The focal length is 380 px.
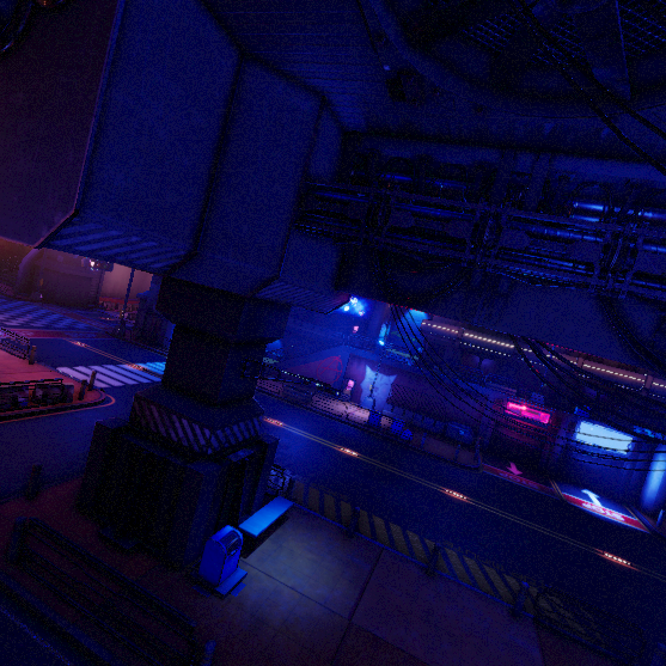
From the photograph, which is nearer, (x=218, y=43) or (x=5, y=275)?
(x=218, y=43)

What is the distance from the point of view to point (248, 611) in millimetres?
9355

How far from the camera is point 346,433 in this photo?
1005 inches

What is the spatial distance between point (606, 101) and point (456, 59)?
2315mm

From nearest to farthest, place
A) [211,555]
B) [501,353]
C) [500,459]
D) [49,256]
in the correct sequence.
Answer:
[211,555]
[500,459]
[501,353]
[49,256]

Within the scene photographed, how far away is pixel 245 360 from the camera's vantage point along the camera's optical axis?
11912 millimetres

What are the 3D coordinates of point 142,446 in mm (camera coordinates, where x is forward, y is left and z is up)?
(10776, 5299, -3182)

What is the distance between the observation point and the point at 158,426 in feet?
37.0

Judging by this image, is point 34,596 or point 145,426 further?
point 145,426

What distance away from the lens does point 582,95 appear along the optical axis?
1863 millimetres

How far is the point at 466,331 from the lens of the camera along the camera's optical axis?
117 feet

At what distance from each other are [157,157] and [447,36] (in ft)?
17.9

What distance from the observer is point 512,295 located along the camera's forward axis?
11.5 metres

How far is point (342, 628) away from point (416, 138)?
12.9m

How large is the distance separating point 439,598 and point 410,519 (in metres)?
4.74

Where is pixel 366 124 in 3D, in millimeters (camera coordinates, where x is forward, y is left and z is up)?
(10367, -915, 5612)

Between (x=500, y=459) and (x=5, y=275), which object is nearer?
(x=500, y=459)

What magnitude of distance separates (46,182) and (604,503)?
32531 mm

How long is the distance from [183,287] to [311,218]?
4.26 m

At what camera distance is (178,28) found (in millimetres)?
7145

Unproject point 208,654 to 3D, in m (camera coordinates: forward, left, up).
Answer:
(7.05, 2.28, -5.93)

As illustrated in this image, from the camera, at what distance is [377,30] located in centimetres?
521

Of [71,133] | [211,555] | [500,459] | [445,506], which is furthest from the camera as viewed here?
[500,459]
